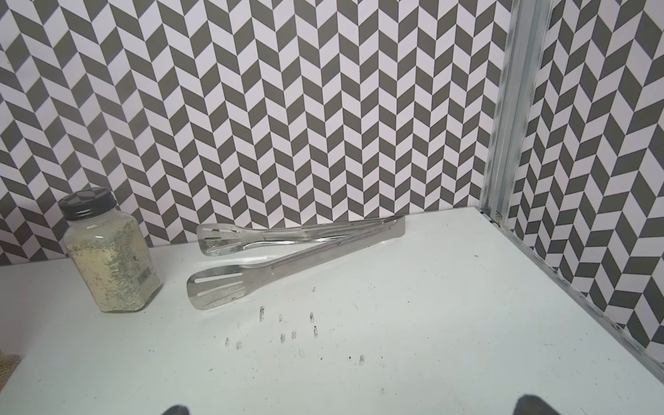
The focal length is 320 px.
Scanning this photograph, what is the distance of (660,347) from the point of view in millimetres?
309

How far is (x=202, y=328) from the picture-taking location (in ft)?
1.00

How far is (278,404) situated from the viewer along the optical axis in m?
0.23

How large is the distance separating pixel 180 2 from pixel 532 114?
1.551 ft

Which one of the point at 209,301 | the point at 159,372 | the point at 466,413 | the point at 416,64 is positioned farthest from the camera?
the point at 416,64

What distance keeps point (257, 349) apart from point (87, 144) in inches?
14.33

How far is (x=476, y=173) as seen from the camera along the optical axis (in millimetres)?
526

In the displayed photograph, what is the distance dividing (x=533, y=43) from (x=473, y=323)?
357 mm

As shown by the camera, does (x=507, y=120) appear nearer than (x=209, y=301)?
No

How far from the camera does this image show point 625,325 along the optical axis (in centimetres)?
34.2

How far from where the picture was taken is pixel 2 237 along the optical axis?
1.465 ft

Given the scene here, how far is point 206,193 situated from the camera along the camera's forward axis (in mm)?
475

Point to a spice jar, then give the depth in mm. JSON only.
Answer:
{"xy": [109, 256], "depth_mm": 309}

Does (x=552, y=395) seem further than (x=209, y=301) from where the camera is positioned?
No

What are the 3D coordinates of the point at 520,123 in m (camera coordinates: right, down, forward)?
(0.272, -0.111, 0.482)

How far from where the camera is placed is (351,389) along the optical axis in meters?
0.24

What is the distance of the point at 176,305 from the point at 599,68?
514mm

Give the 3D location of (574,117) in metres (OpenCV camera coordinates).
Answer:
(0.287, -0.098, 0.398)
